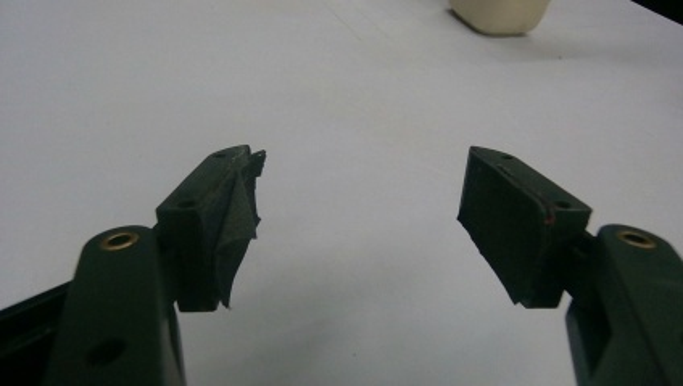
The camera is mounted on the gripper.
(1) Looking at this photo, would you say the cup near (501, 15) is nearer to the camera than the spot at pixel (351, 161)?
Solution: no
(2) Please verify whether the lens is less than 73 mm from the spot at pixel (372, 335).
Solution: no
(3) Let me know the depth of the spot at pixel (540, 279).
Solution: 8.0 cm
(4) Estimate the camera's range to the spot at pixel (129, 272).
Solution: 6.4 cm
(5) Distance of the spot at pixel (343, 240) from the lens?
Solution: 16.1 cm
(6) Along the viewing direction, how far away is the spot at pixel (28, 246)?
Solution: 13.5 cm
